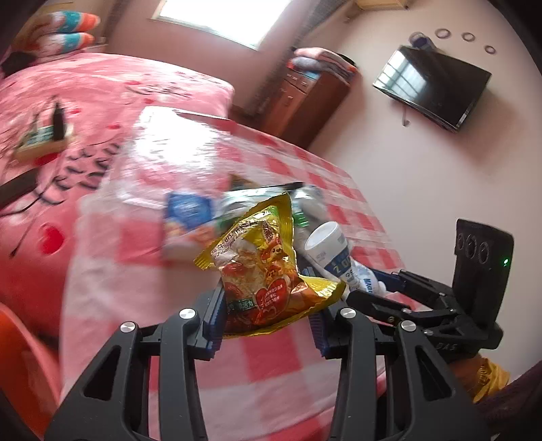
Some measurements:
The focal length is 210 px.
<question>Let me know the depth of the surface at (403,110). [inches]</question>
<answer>35.3</answer>
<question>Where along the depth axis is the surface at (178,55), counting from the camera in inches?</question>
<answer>66.4</answer>
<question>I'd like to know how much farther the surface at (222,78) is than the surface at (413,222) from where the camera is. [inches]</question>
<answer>49.2</answer>
